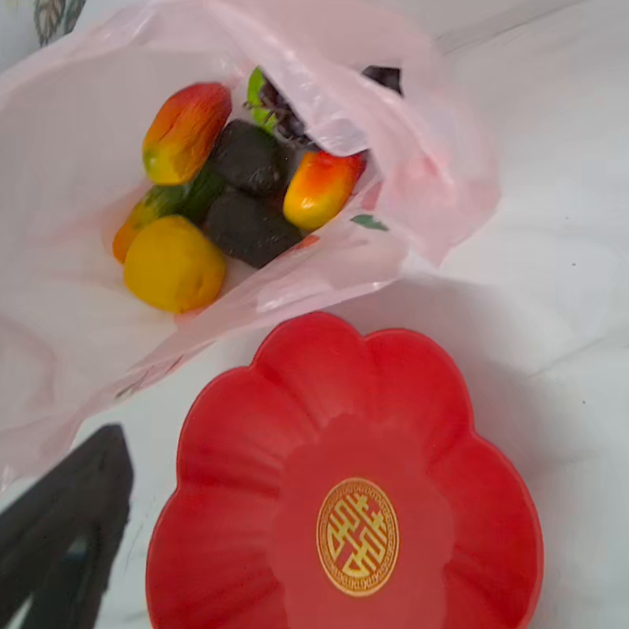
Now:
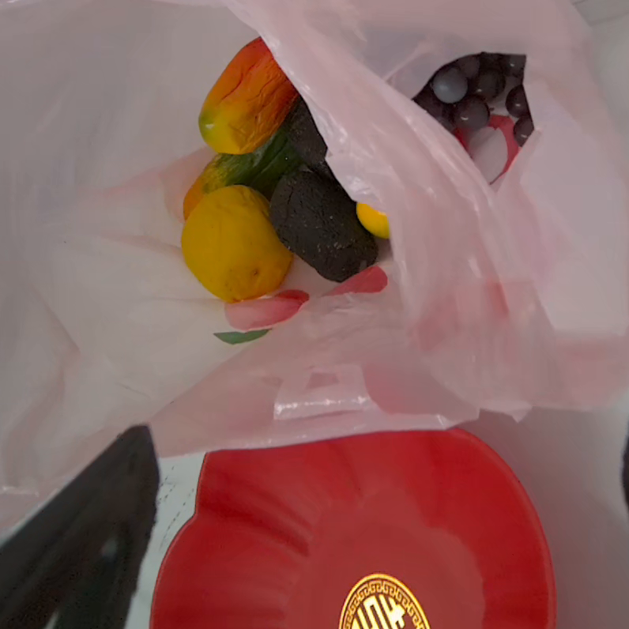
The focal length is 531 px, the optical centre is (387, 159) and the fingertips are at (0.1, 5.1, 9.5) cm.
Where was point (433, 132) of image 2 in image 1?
[382, 90]
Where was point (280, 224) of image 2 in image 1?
[220, 233]
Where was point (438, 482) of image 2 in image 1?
[378, 383]
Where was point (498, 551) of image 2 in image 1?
[430, 411]
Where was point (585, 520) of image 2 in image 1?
[481, 374]
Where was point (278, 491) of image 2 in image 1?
[246, 451]
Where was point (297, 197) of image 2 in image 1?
[234, 209]
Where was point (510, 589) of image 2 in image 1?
[442, 435]
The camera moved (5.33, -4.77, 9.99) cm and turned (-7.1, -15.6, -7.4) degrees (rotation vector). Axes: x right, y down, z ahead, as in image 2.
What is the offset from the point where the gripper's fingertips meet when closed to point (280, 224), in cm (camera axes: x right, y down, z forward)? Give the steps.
Match in image 1: (220, 233)
Lens distortion: small
Without the rotation = (220, 233) rotated by (7.1, 15.6, 7.4) degrees = (367, 153)
Disparity in x = 367 - 280 = 87 px
Pixels from centre = 367 - 387 = -20 px
Depth = (focal length * move right - pixels from centre * move ahead) / disparity = (531 * 5.33 - (-20) * 9.99) / 87 = (2830.23 - (-199.8)) / 87 = 3030.03 / 87 = 34.8 cm
Right of the camera: about -7.0 cm
Down from the camera: about 3.9 cm
Offset = (right, down, depth) - fingertips = (-7.0, 3.9, 34.8) - (0.1, 5.1, 9.5) = (-7.1, -1.2, 25.3) cm
Between the fingers? no
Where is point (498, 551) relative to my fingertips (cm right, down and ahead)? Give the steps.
Match in image 1: (430, 411)
Lens distortion: small
Without the rotation = (430, 411) rotated by (7.1, 15.6, 7.4) degrees = (546, 358)
Disparity in y = 358 - 551 = -193 px
Pixels from centre = 358 - 159 = 199 px
Depth = (focal length * move down - pixels from centre * move ahead) / disparity = (531 * (-4.77) - 199 * 9.99) / (-193) = (-2532.87 - 1988.01) / (-193) = -4520.88 / (-193) = 23.4 cm
Right of the camera: about 4.9 cm
Down from the camera: about 16.2 cm
Offset = (right, down, depth) - fingertips = (4.9, 16.2, 23.4) - (0.1, 5.1, 9.5) = (4.8, 11.1, 13.9) cm
Between the fingers? no
